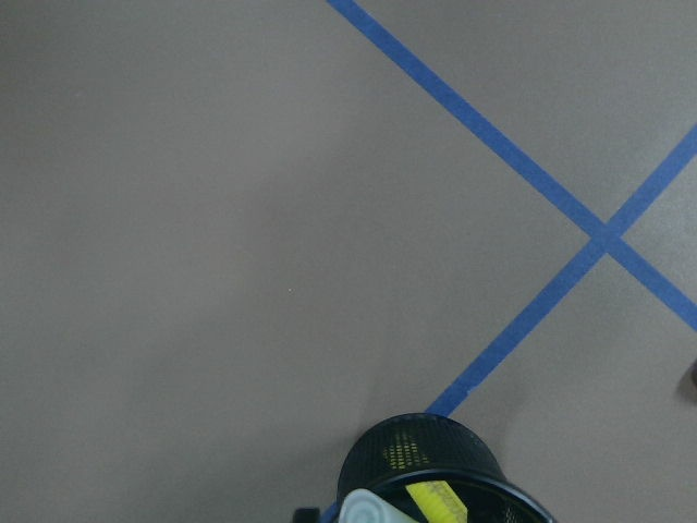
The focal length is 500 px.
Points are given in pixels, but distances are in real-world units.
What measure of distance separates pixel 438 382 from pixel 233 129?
172 mm

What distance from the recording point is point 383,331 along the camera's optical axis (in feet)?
0.84

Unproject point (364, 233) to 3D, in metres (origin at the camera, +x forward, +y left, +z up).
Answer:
(0.263, -0.008, 0.014)

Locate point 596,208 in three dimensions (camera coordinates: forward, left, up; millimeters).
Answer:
(256, -126, 26)

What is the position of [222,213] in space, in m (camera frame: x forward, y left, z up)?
(0.269, 0.067, 0.025)

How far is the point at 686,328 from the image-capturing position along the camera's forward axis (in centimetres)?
24.8

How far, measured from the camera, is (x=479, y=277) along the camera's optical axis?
0.843 ft

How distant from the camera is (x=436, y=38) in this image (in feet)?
0.89

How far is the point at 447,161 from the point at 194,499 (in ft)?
0.71

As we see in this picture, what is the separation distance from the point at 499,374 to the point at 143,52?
259mm

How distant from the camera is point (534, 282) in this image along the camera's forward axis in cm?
25.5

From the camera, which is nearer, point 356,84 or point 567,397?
point 567,397

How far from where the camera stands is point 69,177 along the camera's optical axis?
0.909 ft

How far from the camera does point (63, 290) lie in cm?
27.1

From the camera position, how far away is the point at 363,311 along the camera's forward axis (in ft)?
0.85

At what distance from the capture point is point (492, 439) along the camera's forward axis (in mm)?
249

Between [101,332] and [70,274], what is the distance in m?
0.04

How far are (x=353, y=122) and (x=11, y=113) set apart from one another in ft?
0.64

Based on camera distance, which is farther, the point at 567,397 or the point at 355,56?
the point at 355,56

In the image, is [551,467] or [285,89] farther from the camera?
[285,89]

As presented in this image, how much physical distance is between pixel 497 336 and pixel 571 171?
93 millimetres
